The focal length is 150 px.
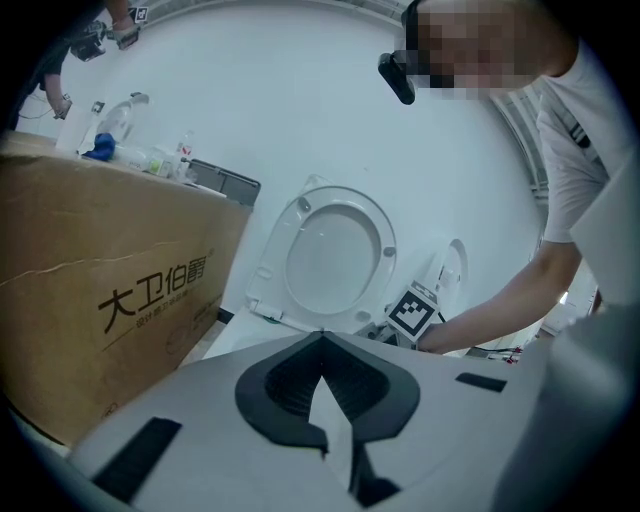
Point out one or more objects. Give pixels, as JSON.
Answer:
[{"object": "cardboard box", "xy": [89, 251]}]

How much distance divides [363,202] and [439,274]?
2.101 ft

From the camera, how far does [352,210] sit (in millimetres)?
389

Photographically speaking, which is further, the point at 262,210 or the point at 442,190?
the point at 442,190

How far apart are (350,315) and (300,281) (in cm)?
17.3

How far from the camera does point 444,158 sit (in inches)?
26.18

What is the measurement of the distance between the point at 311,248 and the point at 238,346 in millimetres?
295

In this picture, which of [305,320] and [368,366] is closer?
[368,366]

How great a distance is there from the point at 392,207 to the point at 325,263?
0.524 m

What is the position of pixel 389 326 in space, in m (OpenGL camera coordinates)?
(0.118, -0.118, -0.230)

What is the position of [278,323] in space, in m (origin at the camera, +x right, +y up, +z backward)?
(-0.117, -0.188, -0.401)

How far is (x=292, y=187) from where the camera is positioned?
0.626 meters

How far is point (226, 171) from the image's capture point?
0.447 metres

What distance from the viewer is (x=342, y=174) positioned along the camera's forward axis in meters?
0.638

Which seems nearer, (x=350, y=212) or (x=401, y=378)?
(x=401, y=378)

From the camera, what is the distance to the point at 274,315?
0.384m

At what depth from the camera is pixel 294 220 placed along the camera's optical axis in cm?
36.9

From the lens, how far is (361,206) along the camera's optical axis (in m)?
0.389
